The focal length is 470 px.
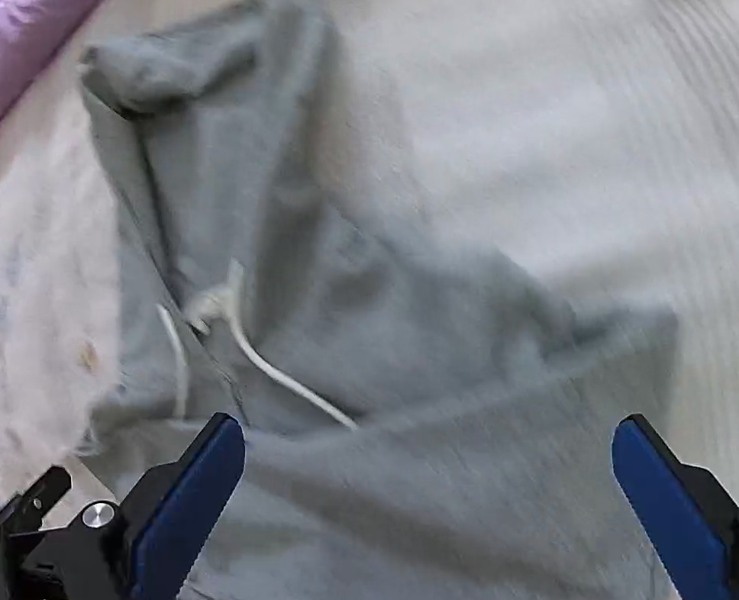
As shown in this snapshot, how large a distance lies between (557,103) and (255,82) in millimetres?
235

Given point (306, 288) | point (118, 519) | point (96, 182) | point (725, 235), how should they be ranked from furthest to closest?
point (96, 182), point (306, 288), point (725, 235), point (118, 519)

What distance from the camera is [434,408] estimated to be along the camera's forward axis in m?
0.281

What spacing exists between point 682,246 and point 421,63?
0.210 m

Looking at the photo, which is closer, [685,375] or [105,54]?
[685,375]

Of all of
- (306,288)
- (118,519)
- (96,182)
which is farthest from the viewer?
(96,182)

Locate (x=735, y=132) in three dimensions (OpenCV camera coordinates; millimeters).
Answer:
(222, -105, 212)

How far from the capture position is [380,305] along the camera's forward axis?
30.6 centimetres

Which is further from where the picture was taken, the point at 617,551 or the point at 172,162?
the point at 172,162

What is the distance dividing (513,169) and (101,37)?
547 millimetres

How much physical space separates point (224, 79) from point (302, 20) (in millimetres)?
83

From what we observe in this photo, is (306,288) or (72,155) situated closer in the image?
(306,288)

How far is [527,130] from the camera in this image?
0.270m

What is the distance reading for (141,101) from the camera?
14.43 inches

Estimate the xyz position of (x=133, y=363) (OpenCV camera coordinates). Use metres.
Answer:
(-0.227, 0.060, 0.410)

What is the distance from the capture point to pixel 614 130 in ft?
0.810

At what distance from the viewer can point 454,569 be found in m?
0.278

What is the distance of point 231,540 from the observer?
14.06 inches

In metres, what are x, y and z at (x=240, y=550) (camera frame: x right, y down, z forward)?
(-0.115, 0.213, 0.354)

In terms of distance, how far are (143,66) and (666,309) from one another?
44.6 cm

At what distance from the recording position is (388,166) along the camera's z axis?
307 millimetres

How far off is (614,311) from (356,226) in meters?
0.174

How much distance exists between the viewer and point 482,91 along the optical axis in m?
0.281
